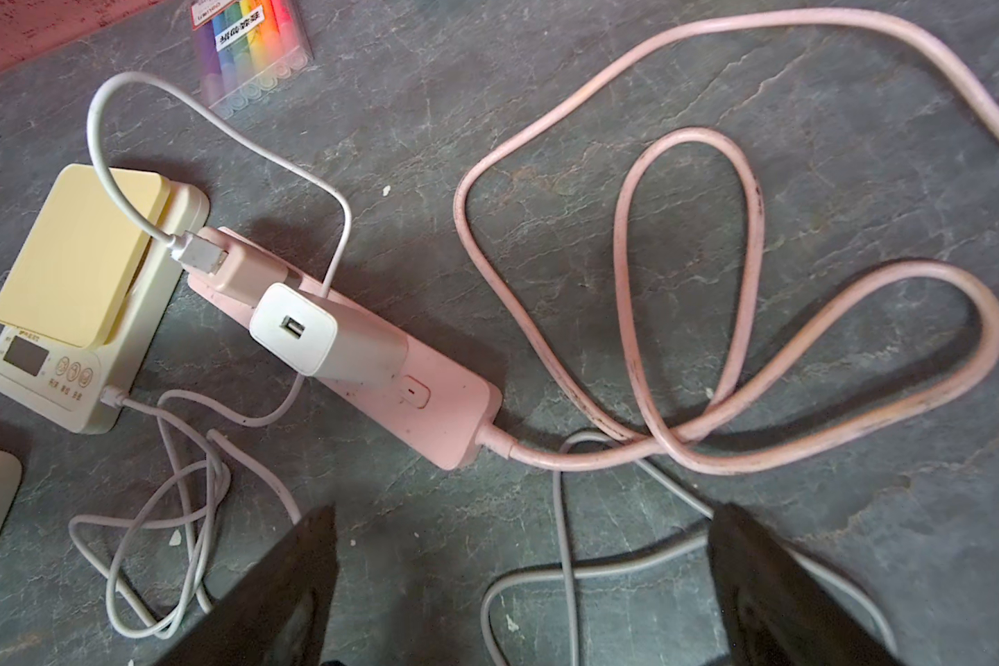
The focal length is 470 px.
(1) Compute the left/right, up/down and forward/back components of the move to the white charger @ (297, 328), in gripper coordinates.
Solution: 3.8 in to the left; 1.0 in down; 4.3 in forward
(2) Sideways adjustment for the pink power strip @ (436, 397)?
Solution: 1.7 in to the left
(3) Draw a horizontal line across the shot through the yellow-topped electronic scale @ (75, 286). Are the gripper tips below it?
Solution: yes
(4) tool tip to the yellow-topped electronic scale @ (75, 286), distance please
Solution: 15.8 in
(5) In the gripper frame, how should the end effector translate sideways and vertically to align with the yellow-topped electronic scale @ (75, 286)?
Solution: 12.6 in to the left; 2.9 in down
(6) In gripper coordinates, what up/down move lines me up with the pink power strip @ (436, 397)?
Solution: 2.9 in down
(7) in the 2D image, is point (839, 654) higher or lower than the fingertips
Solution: lower
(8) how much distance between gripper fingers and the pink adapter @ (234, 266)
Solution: 8.5 in
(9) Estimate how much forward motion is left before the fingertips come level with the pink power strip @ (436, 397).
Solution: 4.8 in
